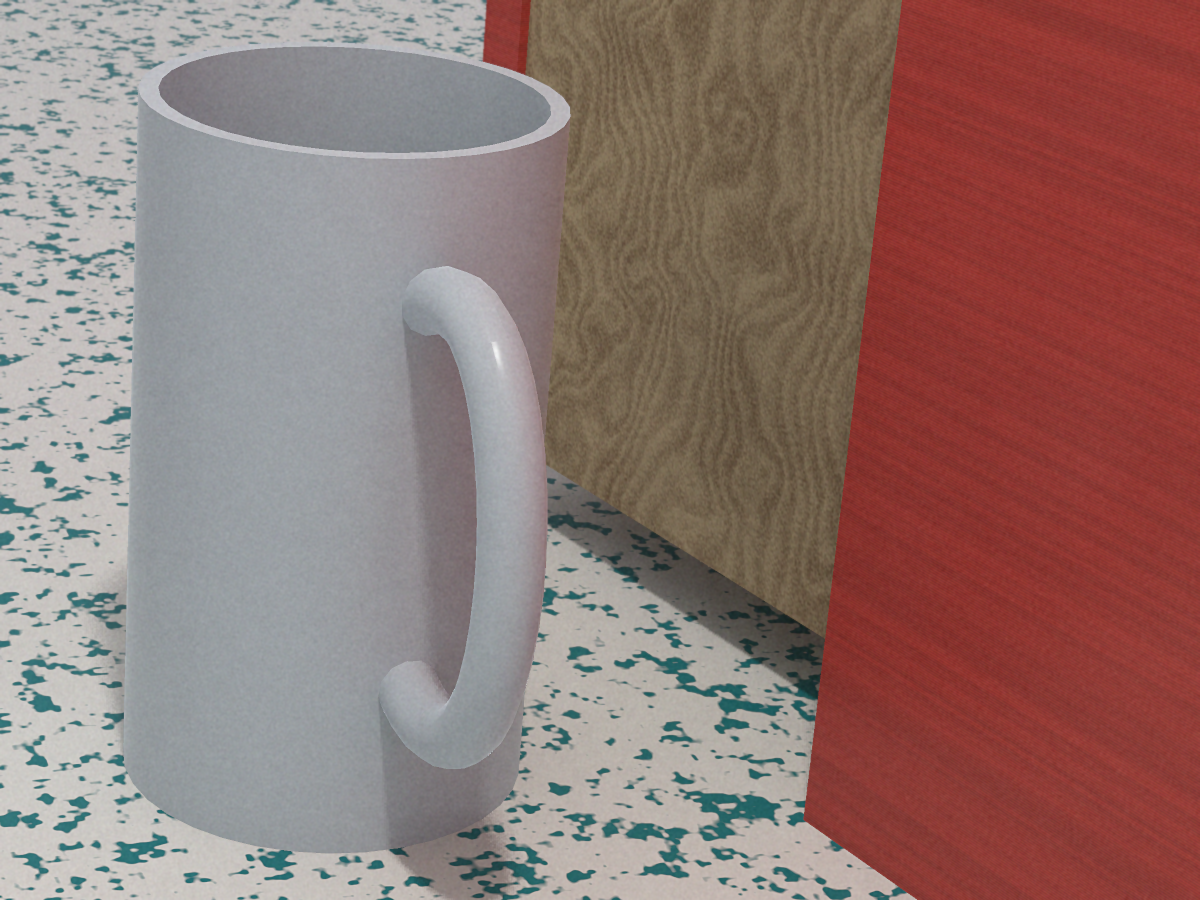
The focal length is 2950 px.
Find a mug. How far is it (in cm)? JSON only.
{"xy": [338, 438], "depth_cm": 43.7}
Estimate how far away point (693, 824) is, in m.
0.481
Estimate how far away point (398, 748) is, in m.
0.459
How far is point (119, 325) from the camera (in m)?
0.679
